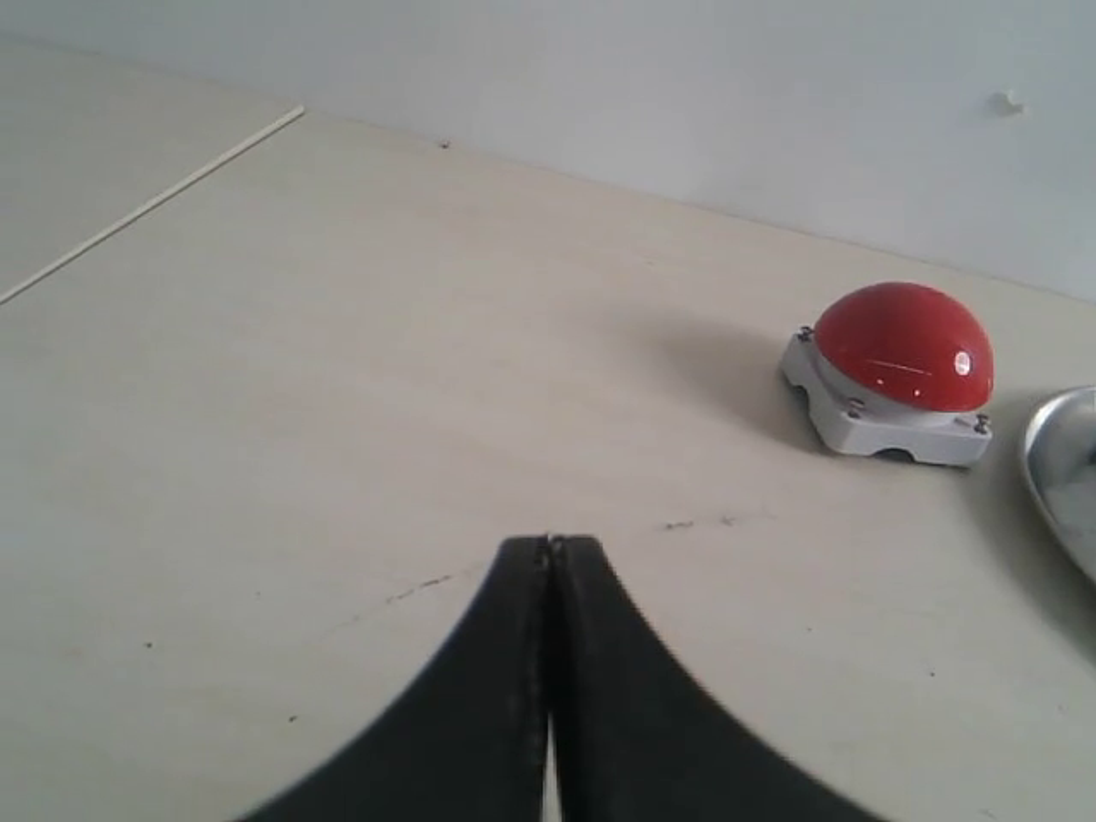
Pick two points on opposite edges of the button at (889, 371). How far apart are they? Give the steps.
Actual size ≈ 8.9 cm
Opposite edges: (880, 452), (899, 283)
Size in the image = √((899 − 880)² + (452 − 283)²) = 170 px
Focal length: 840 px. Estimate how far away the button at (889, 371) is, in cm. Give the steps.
Distance = focal length × actual size / size in the image = 840 × 8.9 / 170 = 44.0 cm
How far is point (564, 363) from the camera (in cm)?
47.7
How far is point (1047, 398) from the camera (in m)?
0.487
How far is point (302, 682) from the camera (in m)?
0.296
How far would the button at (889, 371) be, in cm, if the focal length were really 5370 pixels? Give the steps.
Distance = focal length × actual size / size in the image = 5370 × 8.9 / 170 = 281.1 cm
